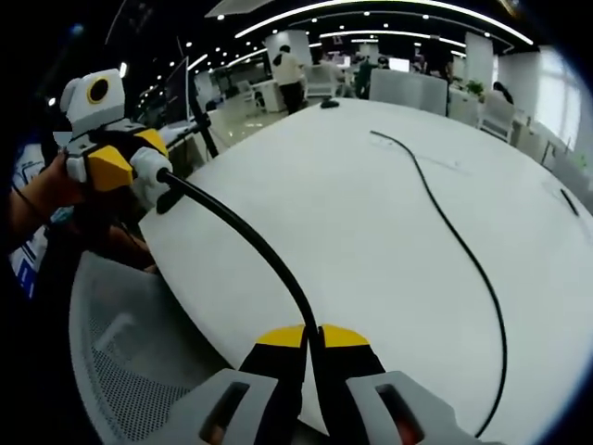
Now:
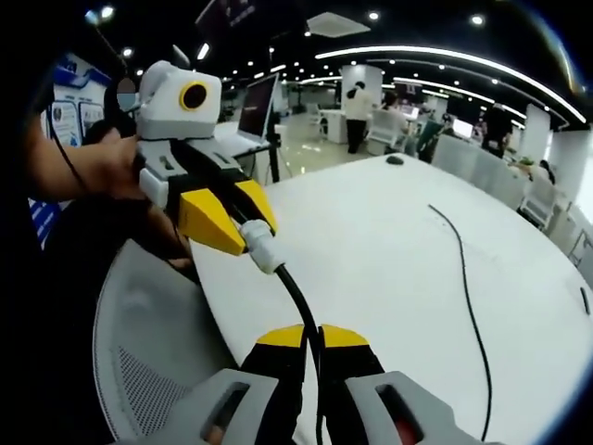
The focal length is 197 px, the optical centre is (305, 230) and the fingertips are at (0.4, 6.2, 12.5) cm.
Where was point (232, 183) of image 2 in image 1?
[131, 135]
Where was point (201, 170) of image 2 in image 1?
[108, 138]
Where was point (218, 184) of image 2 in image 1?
[120, 142]
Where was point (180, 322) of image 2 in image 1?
[146, 313]
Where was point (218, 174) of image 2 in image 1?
[122, 136]
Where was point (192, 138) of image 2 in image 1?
[105, 124]
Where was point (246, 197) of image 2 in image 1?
[141, 139]
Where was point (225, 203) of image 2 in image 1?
[122, 150]
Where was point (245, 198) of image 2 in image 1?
[140, 140]
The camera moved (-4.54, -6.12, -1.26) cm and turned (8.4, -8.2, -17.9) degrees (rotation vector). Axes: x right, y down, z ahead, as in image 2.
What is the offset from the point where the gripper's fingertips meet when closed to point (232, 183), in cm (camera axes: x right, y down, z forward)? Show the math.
Match in image 1: (131, 135)
Lens distortion: too large to triangulate
Depth ~ 13.2 cm
Right of the camera ~ -5.3 cm
Down from the camera ~ -3.4 cm
Offset = (right, down, depth) - fingertips = (-5.3, -3.4, 13.2) - (0.4, 6.2, 12.5) = (-5.7, -9.6, 0.7) cm
Would closing now pinch that exact spot? no
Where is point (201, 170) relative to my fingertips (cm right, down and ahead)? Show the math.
Match in image 1: (108, 138)
Lens distortion: too large to triangulate
Depth ~ 14.0 cm
Right of the camera ~ -8.5 cm
Down from the camera ~ -5.0 cm
Offset = (right, down, depth) - fingertips = (-8.5, -5.0, 14.0) - (0.4, 6.2, 12.5) = (-8.9, -11.2, 1.5) cm
Would closing now pinch that exact spot? no
